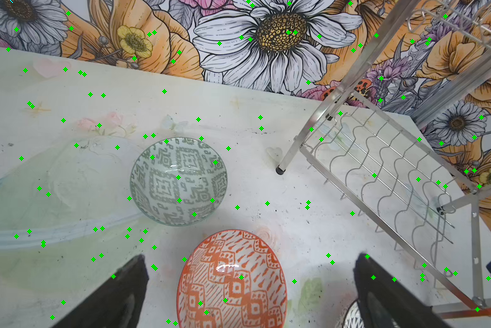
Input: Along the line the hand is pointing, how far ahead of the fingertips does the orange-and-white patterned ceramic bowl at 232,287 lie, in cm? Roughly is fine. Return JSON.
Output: {"answer_cm": 10}
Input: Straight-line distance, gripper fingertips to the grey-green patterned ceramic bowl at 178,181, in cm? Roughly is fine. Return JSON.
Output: {"answer_cm": 25}
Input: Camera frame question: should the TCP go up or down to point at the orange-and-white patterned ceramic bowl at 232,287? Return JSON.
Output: {"answer": "down"}
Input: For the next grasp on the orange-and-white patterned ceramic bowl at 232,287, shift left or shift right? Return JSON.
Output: {"answer": "left"}
